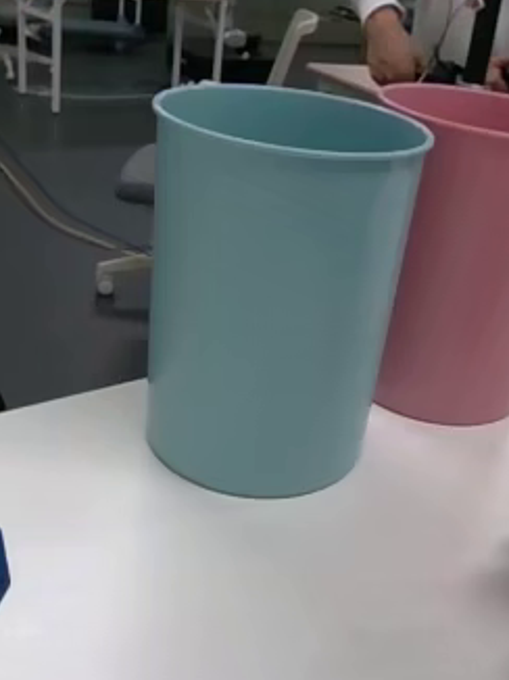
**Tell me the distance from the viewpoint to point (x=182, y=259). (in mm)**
404 mm.

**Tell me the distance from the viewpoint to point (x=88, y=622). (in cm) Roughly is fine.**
37 cm.

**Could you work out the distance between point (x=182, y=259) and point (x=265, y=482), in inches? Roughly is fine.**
5 in.

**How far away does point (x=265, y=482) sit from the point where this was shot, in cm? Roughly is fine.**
45 cm.

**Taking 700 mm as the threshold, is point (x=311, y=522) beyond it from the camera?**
Nope.

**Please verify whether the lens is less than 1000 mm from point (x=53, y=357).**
Nope.

